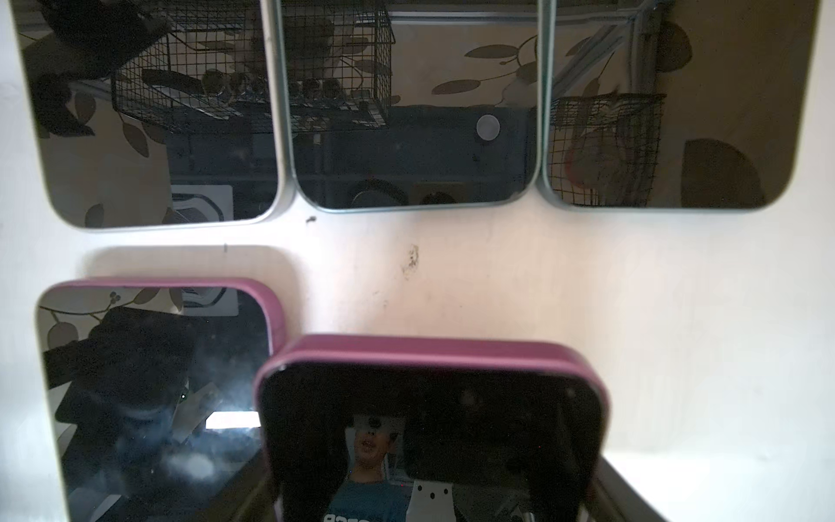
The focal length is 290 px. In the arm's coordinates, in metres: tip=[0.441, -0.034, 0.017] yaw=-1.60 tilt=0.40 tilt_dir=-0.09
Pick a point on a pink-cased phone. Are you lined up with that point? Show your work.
Pink-cased phone: pixel (256, 289)
Spot straight below the gripper: (425, 419)
Error right in the picture ≈ -0.049 m
Error up in the picture ≈ 0.042 m
Picture right, in the arm's axes = (cos(yaw), sin(yaw)) = (cos(-1.60), sin(-1.60)) = (-0.029, -1.000)
Picture up, in the arm's axes = (-sin(yaw), cos(yaw)) = (1.000, -0.029)
Move = error right × picture right + error up × picture up = -0.049 × (-0.029, -1.000) + 0.042 × (1.000, -0.029) = (0.043, 0.048) m
Goal = tip + move = (0.441, -0.034) + (0.043, 0.048) = (0.484, 0.014) m
Distance to move = √(0.043² + 0.048²) = 0.064 m
Lined up (within 0.02 m)? 0.064 ≥ 0.02, so no
